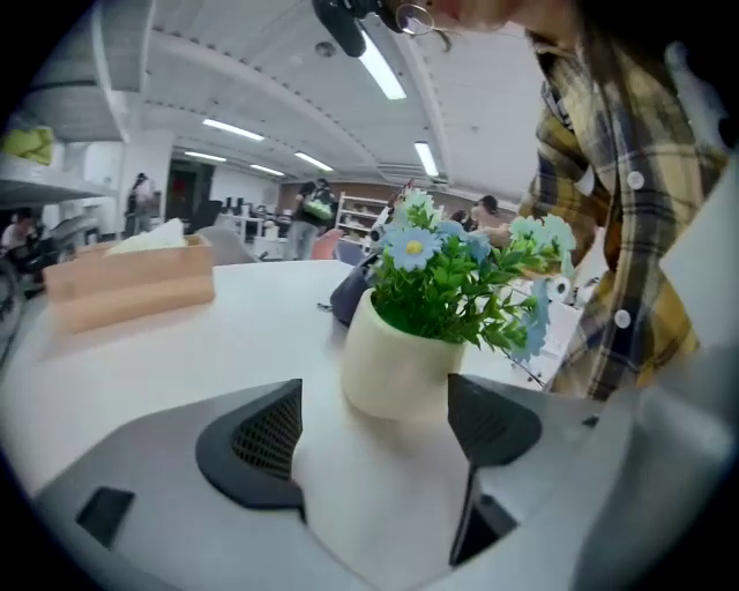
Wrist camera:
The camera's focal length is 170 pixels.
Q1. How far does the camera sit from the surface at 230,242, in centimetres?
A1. It's 80.0 cm away.

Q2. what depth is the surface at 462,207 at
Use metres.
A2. Roughly 3.933 m from the viewpoint.

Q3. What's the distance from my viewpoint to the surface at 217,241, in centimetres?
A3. 74.3 cm, roughly.

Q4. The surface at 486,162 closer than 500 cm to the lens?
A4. Yes

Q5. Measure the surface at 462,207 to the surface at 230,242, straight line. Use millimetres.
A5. Straight line: 4829 mm.

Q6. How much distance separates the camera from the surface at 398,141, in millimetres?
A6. About 2766 mm.

